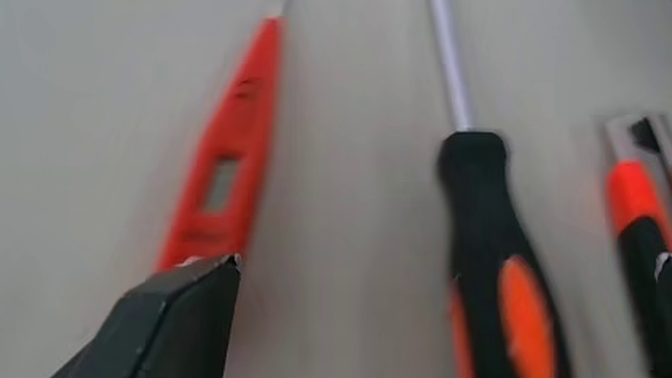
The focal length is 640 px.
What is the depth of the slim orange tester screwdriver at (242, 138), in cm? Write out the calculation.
Real span ≈ 1.8 cm
Edges: (206, 126), (270, 148)
Apparent span = √((270 − 206)² + (148 − 126)²) = 68 px
Distance = focal length × real span / apparent span = 640 × 1.8 / 68 = 16.9 cm
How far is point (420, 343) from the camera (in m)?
0.155
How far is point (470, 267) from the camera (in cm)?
15.0
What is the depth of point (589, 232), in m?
0.176
